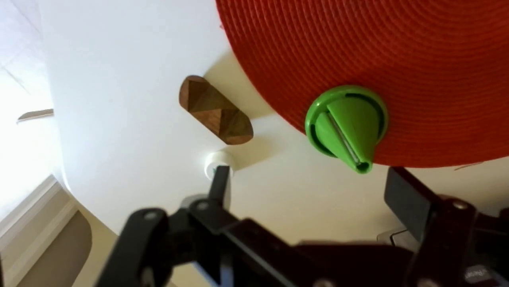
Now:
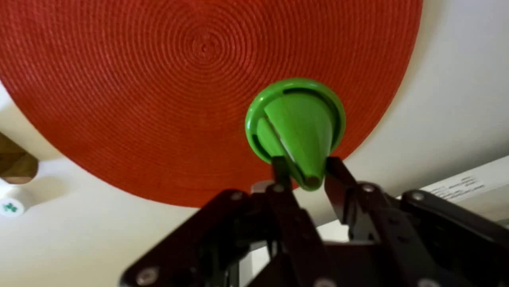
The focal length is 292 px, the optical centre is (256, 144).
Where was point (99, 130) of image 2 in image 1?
[320, 75]
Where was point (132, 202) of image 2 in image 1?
[339, 163]
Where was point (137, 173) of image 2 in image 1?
hidden
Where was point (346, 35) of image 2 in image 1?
out of view
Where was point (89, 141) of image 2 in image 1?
[306, 90]
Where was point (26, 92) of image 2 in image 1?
[248, 35]
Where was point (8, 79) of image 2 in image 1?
[231, 20]
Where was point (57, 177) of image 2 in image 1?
[264, 136]
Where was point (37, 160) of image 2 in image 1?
[248, 117]
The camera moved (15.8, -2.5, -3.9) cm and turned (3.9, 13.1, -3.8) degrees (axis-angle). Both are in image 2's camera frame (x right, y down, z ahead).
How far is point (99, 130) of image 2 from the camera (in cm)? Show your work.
Same point in image 1: (320, 75)
Lens distortion: small
With the camera's turn undone = (320, 75) rotated by (-3.9, -13.1, 3.8) degrees = (255, 99)
Disparity in x = 255 - 99 = 156 px
Pixels from centre = 255 - 256 = -1 px
Depth = (focal length * move right - pixels from centre * move ahead) / disparity = (292 * 15.8 - (-1) * (-3.9)) / 156 = (4613.6 - 3.9) / 156 = 4609.7 / 156 = 29.5 cm
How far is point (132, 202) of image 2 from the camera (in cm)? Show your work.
Same point in image 1: (339, 163)
Lens distortion: small
With the camera's turn undone = (339, 163) rotated by (-3.9, -13.1, 3.8) degrees = (268, 185)
Disparity in x = 268 - 132 = 136 px
Pixels from centre = 268 - 256 = 12 px
Depth = (focal length * move right - pixels from centre * move ahead) / disparity = (292 * 15.8 - 12 * (-3.9)) / 136 = (4613.6 - (-46.8)) / 136 = 4660.4 / 136 = 34.3 cm
